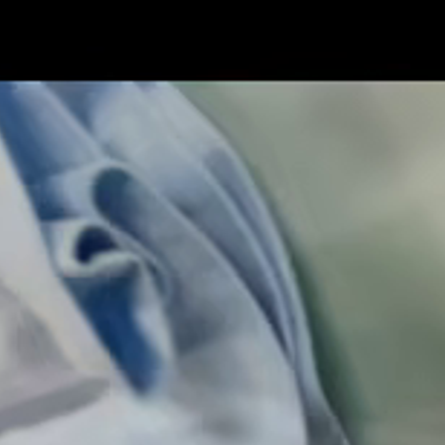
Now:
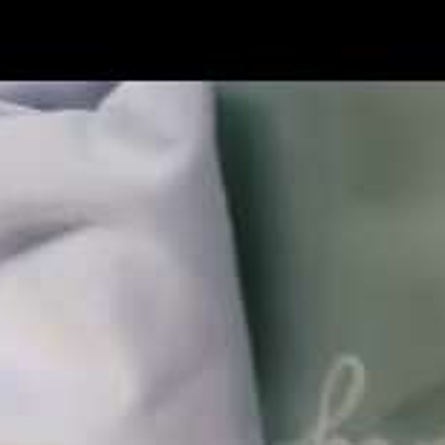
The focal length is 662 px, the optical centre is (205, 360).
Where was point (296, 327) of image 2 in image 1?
out of view
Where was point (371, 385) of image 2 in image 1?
out of view
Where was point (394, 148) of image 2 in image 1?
out of view
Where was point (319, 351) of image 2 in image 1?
out of view
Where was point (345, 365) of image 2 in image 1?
out of view
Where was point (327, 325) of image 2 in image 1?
out of view
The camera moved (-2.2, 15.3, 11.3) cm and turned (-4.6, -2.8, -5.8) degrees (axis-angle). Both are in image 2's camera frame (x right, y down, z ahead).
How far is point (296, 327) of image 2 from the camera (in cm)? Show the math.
In image 1: out of view, so can't triangulate
Depth by eye ≈ 16.3 cm
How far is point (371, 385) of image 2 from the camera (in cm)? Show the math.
In image 1: out of view, so can't triangulate
Depth by eye ≈ 15.4 cm
